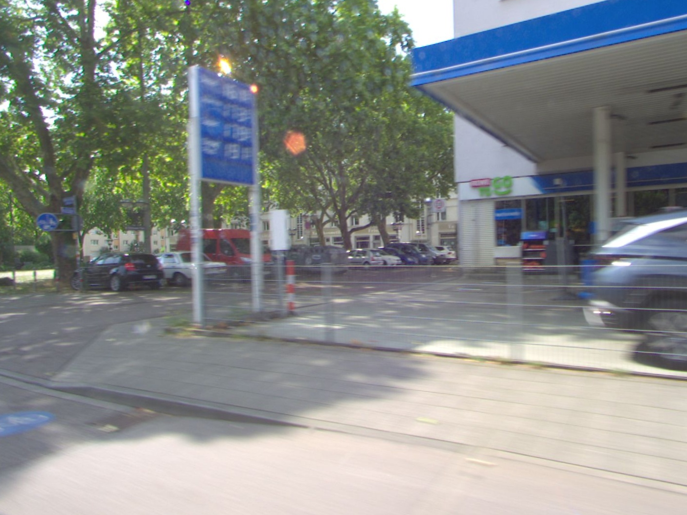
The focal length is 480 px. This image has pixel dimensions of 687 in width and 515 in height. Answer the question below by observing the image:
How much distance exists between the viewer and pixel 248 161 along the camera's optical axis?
9334 millimetres

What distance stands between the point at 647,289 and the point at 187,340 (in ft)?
20.3

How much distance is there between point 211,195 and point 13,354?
2207cm

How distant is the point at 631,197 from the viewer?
1648cm

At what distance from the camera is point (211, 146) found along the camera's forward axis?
8.62 meters

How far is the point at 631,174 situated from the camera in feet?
53.6

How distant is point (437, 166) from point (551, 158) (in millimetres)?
25517

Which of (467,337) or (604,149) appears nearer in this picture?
(467,337)

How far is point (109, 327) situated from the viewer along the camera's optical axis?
9572 mm

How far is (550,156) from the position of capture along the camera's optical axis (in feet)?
54.5

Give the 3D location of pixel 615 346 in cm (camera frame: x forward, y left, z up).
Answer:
(587, -347, -109)

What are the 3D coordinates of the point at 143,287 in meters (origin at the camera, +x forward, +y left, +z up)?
(19.83, 7.87, -1.16)

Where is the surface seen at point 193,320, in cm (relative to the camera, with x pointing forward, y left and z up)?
(953, 287, -117)

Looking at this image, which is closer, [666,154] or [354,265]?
[666,154]

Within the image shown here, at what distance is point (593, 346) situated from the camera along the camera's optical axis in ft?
19.6

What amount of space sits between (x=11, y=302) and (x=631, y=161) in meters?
21.0

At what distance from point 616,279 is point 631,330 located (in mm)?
631

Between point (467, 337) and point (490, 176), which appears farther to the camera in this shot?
point (490, 176)

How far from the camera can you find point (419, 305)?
36.7 feet

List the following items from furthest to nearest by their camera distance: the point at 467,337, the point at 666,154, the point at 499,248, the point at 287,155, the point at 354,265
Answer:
the point at 354,265 → the point at 287,155 → the point at 499,248 → the point at 666,154 → the point at 467,337

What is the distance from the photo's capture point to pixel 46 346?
828 centimetres

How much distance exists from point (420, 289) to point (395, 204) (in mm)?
21902

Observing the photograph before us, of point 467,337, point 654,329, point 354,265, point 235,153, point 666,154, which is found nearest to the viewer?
point 654,329
